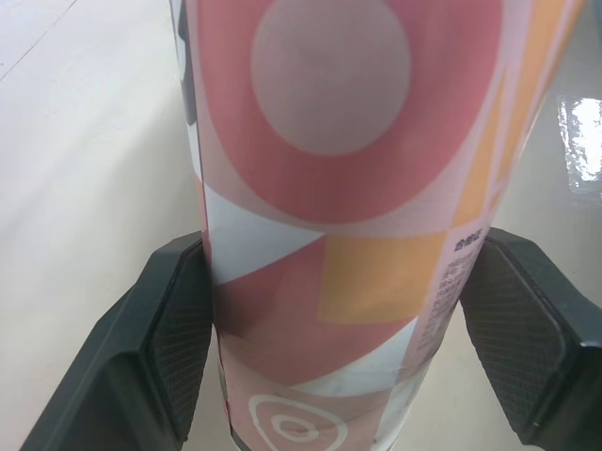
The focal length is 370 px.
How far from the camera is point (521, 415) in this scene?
0.215 ft

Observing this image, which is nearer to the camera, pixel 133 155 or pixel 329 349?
pixel 329 349

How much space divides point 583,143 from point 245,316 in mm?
194

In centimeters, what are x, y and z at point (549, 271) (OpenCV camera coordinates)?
(4.2, 0.8, 6.4)

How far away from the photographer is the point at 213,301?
3.15 inches

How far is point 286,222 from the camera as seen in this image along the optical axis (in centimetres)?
5.7

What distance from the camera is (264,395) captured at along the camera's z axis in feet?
0.253

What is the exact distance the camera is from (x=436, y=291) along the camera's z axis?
0.063 meters

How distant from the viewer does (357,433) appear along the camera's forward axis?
0.263ft

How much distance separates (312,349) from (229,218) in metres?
0.027

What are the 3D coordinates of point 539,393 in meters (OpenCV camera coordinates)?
(0.038, 0.028, 0.061)

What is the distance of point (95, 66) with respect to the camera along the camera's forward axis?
0.241 meters

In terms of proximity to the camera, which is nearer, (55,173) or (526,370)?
(526,370)

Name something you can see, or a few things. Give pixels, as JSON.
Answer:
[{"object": "tube", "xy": [349, 188]}]

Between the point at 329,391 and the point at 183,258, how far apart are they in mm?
37

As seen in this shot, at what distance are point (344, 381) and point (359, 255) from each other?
2.7 centimetres

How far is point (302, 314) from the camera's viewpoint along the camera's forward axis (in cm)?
6.3

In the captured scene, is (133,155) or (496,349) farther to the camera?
(133,155)
